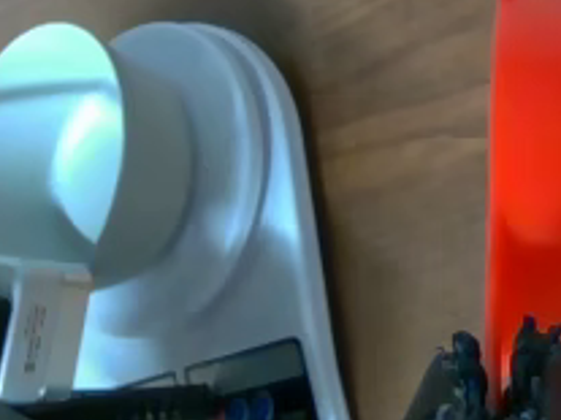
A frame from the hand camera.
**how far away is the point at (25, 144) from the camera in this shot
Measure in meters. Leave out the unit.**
0.438

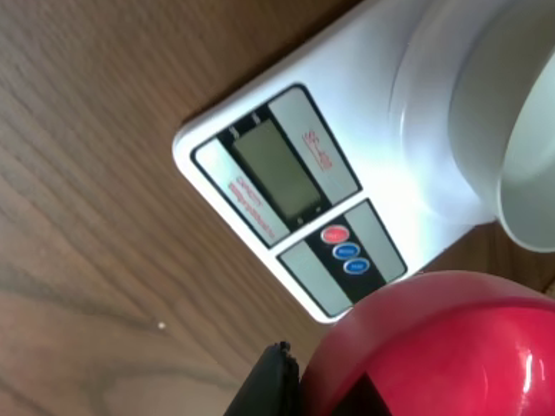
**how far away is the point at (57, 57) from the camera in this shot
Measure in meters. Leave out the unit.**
0.172

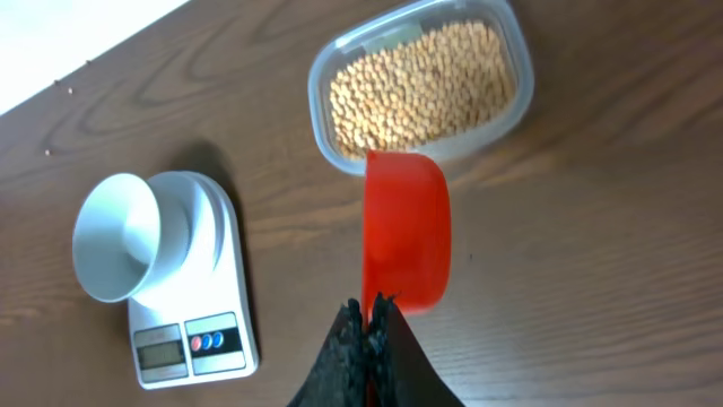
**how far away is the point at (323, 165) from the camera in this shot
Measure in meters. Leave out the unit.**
0.364

